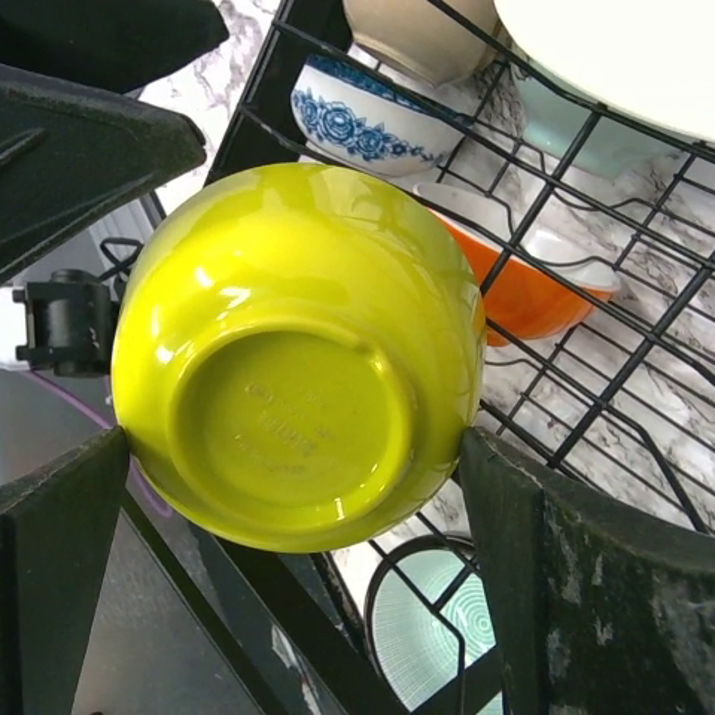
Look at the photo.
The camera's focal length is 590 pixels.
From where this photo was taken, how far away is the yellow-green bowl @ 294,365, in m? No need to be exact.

It's 0.13 m away.

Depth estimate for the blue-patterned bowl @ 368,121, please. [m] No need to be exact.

0.32 m.

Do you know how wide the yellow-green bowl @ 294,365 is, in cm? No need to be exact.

It's about 9 cm across.

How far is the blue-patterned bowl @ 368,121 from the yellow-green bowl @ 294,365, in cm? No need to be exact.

Best guess: 23 cm.

